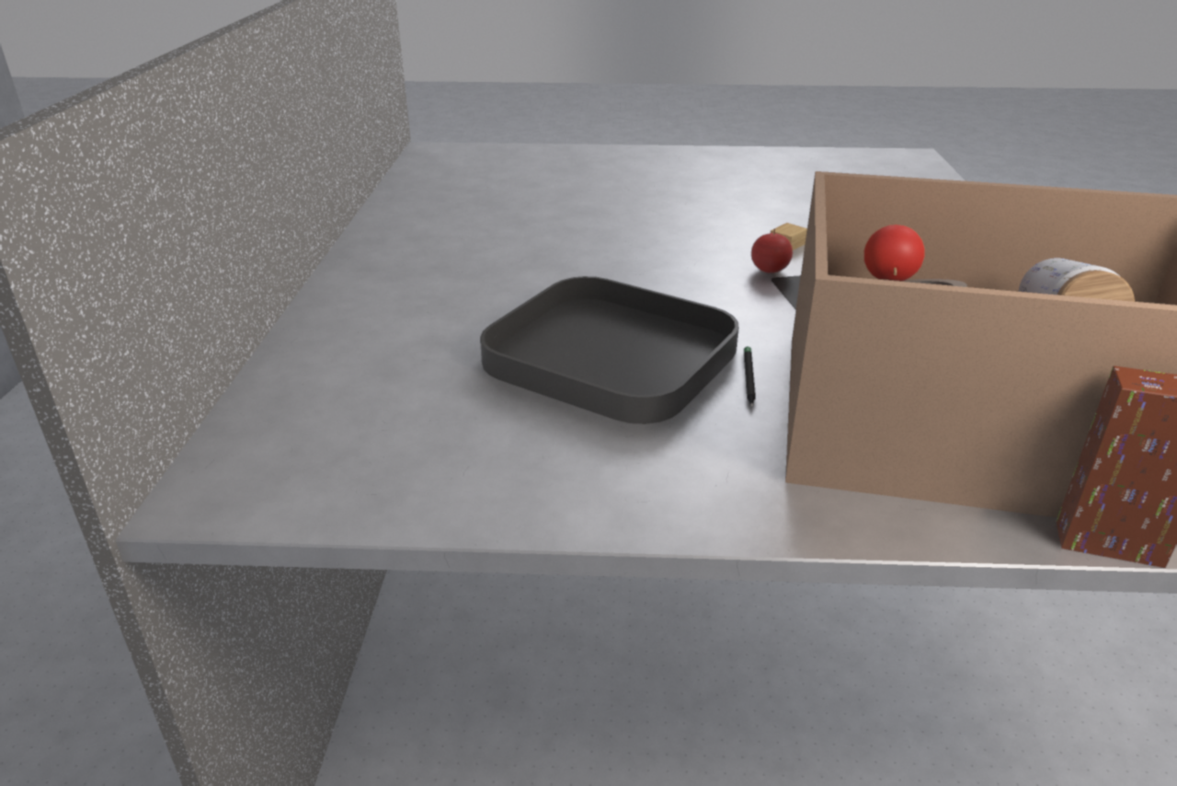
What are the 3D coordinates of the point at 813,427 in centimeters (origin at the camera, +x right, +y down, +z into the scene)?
(21.3, 3.3, 83.5)

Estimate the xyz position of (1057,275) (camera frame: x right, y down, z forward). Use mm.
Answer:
(442, -111, 833)

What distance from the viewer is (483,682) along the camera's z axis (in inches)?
60.07

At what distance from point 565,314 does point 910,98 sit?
4518mm

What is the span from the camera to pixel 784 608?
1673 mm

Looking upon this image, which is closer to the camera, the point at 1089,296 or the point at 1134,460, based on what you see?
the point at 1134,460

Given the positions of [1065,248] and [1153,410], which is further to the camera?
[1065,248]

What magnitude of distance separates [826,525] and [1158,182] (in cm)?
382.5

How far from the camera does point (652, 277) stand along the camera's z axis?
50.63 inches

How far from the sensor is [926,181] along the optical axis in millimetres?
977

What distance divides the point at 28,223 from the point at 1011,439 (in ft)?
2.75

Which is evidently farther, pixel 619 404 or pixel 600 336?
pixel 600 336

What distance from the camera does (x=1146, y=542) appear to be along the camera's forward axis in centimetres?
76.4

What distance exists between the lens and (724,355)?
1.05 meters

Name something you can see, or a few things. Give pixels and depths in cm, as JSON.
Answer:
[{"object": "pen", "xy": [749, 375], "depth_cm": 103.1}, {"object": "box", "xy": [1126, 473], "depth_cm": 73.7}]

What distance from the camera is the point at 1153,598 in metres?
1.70

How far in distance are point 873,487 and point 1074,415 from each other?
0.18 metres

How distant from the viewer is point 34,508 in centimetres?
192.2
